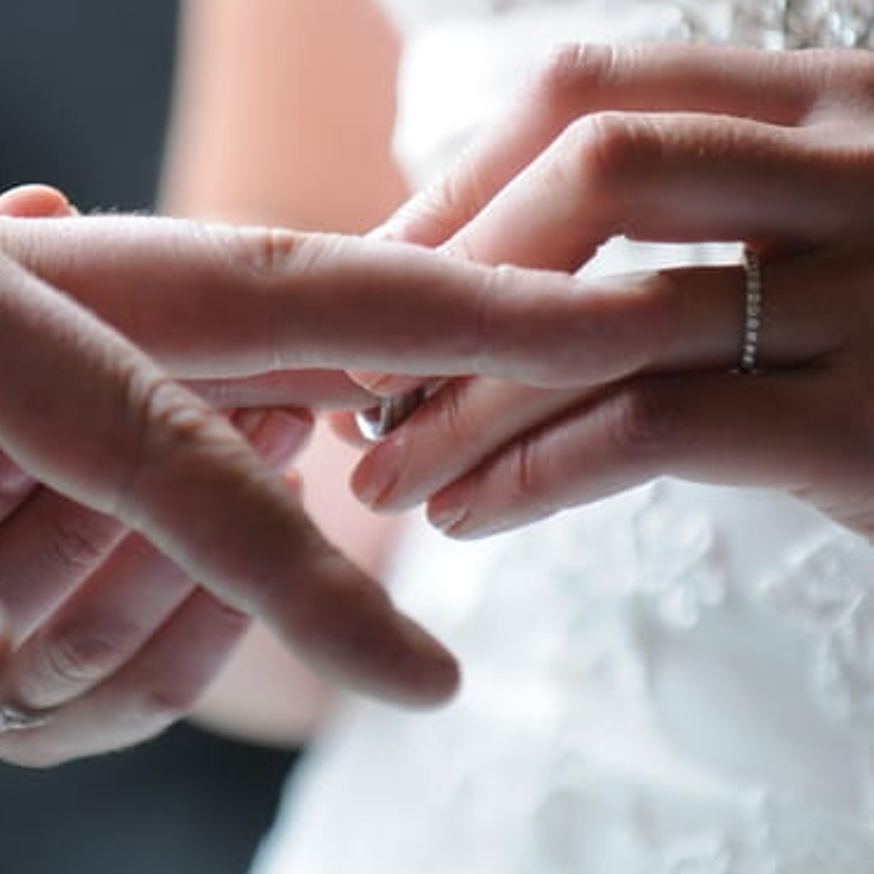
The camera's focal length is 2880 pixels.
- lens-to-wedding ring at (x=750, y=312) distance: 0.392m.
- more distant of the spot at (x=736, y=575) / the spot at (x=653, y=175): The spot at (x=736, y=575).
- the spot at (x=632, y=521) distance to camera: 0.480m.
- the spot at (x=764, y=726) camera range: 0.465m.
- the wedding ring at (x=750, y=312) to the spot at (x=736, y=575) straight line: 0.089m.
